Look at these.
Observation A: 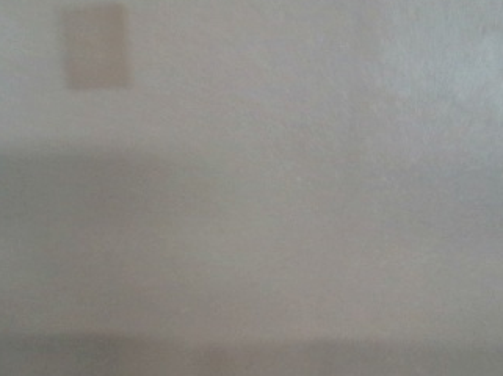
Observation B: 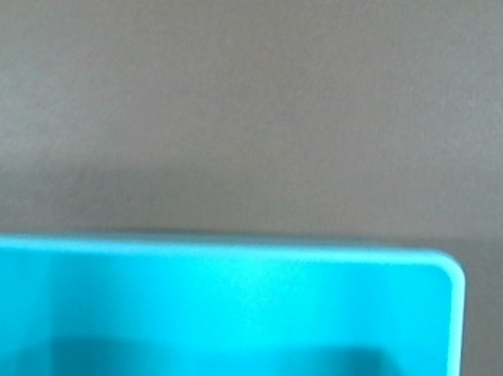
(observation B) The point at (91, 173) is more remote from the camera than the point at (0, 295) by 34 millimeters.
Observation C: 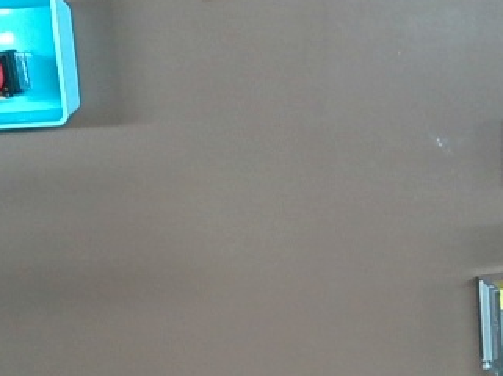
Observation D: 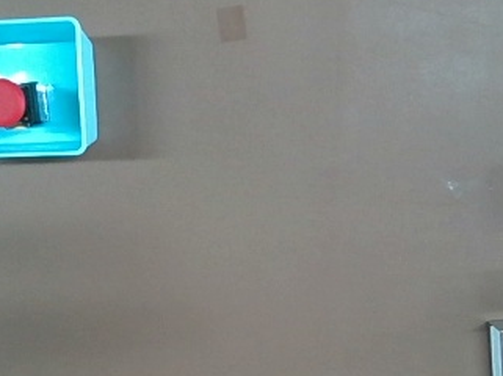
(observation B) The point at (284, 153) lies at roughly 219 millimeters from the camera.
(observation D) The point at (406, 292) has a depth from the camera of 569 millimeters.
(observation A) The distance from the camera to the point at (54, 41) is 213 millimeters.
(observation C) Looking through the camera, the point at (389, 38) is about 536 millimeters away.
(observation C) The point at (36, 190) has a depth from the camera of 552 millimeters.
